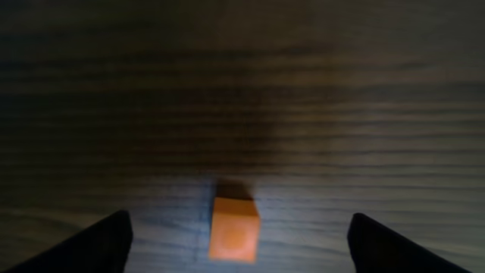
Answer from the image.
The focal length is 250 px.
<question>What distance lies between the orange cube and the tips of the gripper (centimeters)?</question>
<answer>Looks like 3.6 cm.</answer>
